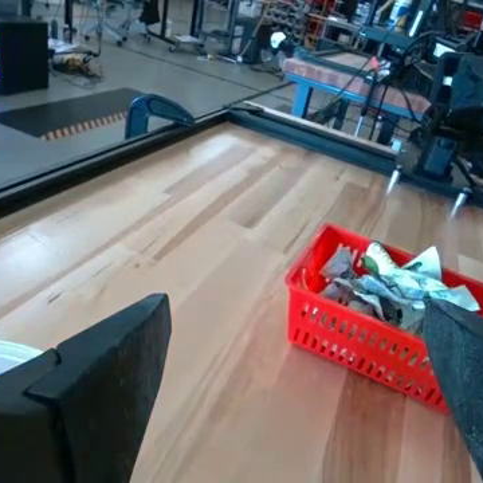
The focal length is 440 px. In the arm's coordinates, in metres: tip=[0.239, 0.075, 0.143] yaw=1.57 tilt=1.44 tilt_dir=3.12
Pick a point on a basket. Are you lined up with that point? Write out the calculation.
Basket: pixel (340, 334)
Going straight down, the gripper lands: below the picture
Gap right in the picture ≈ 0.065 m
Gap up in the picture ≈ 0.149 m
Picture right, in the arm's axes = (cos(yaw), sin(yaw)) = (cos(1.57), sin(1.57)) = (0.001, 1.000)
Picture up, in the arm's axes = (-sin(yaw), cos(yaw)) = (-1.000, 0.001)
Move = gap right × picture right + gap up × picture up = 0.065 × (0.001, 1.000) + 0.149 × (-1.000, 0.001) = (-0.149, 0.065) m
Target = tip + move = (0.239, 0.075) + (-0.149, 0.065) = (0.090, 0.140) m
Distance to move = √((-0.149)² + 0.065²) = 0.163 m
Lined up (within 0.02 m)? 0.163 ≥ 0.02, so no
